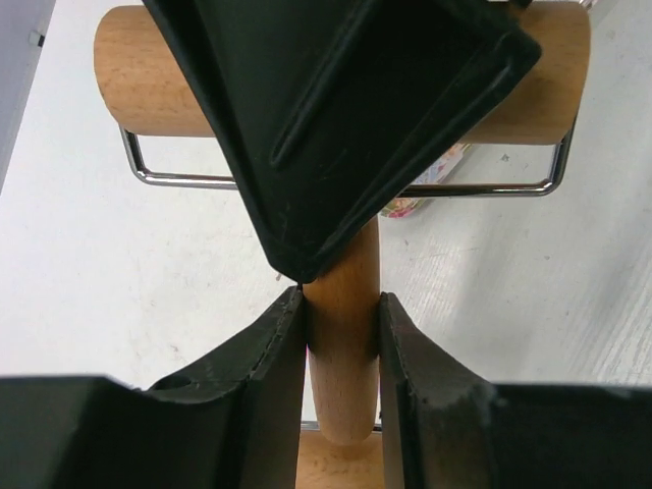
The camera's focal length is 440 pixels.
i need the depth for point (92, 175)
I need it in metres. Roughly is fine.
Point (92, 175) sits about 0.44 m away.
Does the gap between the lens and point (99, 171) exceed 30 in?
no
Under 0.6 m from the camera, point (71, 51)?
yes
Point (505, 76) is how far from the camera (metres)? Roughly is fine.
Close to 0.07 m.
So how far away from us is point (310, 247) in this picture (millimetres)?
Close to 110 mm.
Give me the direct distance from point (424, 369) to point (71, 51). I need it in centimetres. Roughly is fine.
My estimate is 51 cm.
